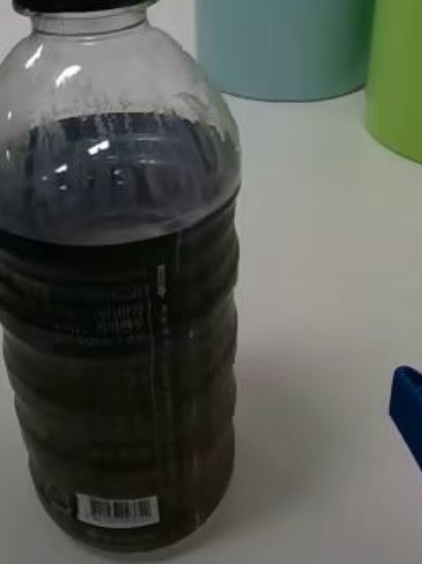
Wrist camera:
Prompt: Find the bottle and give the pixel.
Response: x=106, y=289

